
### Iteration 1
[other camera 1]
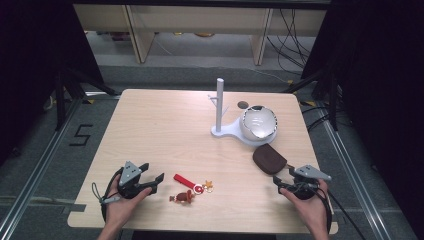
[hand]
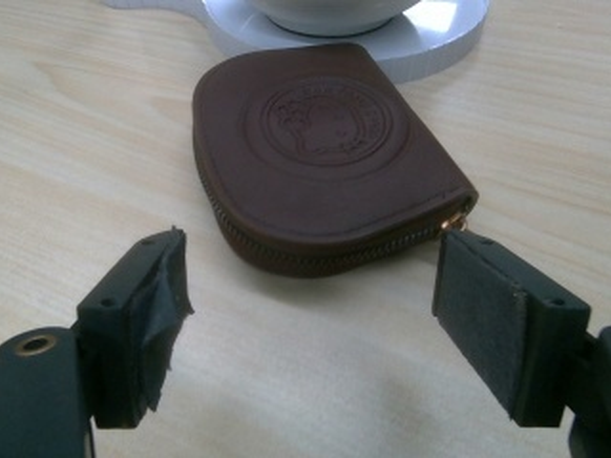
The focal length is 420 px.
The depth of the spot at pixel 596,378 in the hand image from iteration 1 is 6.4cm.

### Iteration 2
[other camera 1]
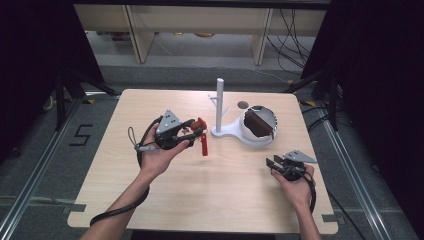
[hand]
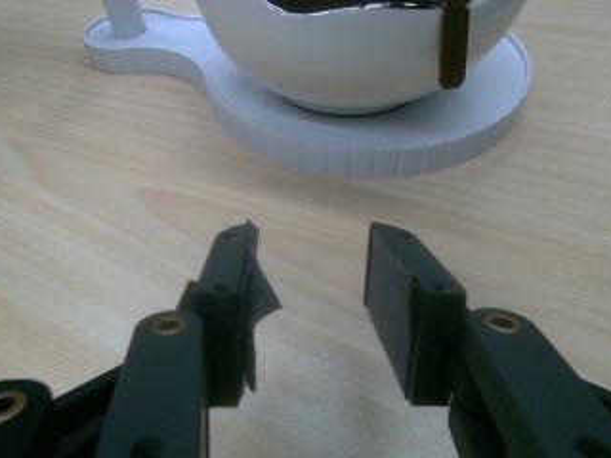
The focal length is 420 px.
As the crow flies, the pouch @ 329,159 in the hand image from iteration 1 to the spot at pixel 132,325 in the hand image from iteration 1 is 9.6cm.
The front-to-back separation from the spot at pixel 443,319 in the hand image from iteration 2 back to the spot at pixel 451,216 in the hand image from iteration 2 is 9.5cm.
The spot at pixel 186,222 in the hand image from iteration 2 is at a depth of 16.6cm.
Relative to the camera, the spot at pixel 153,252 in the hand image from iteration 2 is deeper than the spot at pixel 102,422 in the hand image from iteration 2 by 9.6cm.
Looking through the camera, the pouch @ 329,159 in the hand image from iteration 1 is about 14.4cm away.
